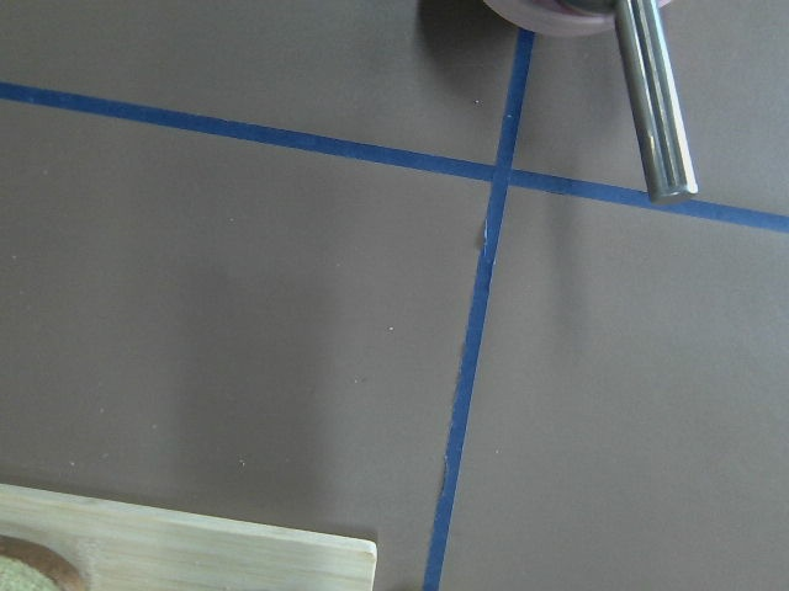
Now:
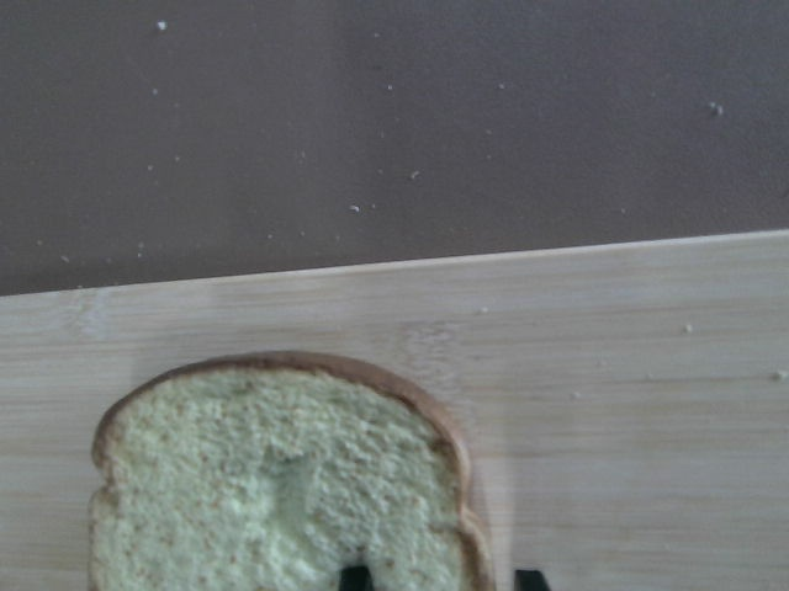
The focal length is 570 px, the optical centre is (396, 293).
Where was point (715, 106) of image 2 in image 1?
[241, 463]
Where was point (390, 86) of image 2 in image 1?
[99, 411]
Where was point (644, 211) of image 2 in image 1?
[201, 501]
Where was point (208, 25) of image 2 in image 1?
[11, 349]
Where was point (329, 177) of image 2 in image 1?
[59, 446]
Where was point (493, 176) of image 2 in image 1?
[139, 467]
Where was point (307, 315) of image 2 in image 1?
[27, 519]
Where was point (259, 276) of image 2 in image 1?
[7, 493]
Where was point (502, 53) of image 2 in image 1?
[156, 412]
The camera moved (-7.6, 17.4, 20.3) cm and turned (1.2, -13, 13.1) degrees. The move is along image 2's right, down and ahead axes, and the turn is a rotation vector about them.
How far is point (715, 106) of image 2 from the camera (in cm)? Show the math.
Same point in image 1: (241, 463)
Lens distortion: small
With the camera's turn undone = (241, 463) rotated by (-1.2, 13, -13.1) degrees = (415, 487)
Disparity in y = 487 - 106 = 381 px
Pixels from centre = 487 - 293 = 194 px
Depth = (focal length × move down - pixels from centre × move ahead) / disparity = (570 × 17.4 - 194 × 20.3) / 381 = (9918 - 3938.2) / 381 = 5979.8 / 381 = 15.7 cm
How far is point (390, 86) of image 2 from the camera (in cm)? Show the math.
Same point in image 1: (99, 411)
Lens distortion: small
With the camera's turn undone = (99, 411) rotated by (-1.2, 13, -13.1) degrees = (278, 459)
Disparity in y = 459 - 86 = 373 px
Pixels from centre = 459 - 293 = 166 px
Depth = (focal length × move down - pixels from centre × move ahead) / disparity = (570 × 17.4 - 166 × 20.3) / 373 = (9918 - 3369.8) / 373 = 6548.2 / 373 = 17.6 cm
